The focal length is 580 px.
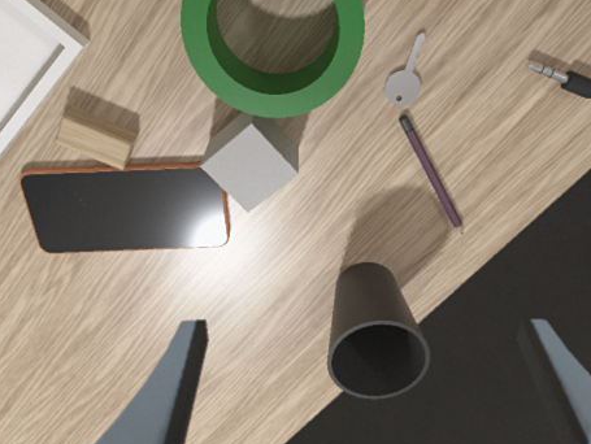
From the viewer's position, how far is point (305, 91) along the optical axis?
1.154 ft

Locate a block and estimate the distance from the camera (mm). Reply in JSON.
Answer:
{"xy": [96, 138], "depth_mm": 397}

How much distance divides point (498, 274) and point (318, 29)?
23.59 inches

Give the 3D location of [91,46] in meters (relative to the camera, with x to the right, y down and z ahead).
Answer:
(-0.132, -0.114, 0.388)

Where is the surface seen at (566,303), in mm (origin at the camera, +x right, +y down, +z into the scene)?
(344, 103, 720)

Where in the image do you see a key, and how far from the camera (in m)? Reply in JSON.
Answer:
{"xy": [405, 78], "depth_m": 0.392}

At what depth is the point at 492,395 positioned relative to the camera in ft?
2.42

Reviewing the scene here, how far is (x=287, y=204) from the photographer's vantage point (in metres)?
0.44

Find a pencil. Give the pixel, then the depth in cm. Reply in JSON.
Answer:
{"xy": [430, 172], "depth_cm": 42.2}

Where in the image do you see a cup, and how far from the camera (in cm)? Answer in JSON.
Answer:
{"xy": [374, 347], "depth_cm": 45.7}

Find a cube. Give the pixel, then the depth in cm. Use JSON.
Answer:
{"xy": [251, 159], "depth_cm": 37.7}

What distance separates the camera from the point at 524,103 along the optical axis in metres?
0.40

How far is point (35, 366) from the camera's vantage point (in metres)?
0.52

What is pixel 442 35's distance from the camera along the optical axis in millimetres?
381

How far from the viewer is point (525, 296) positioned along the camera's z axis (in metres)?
0.79

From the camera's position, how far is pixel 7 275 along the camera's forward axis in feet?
1.56
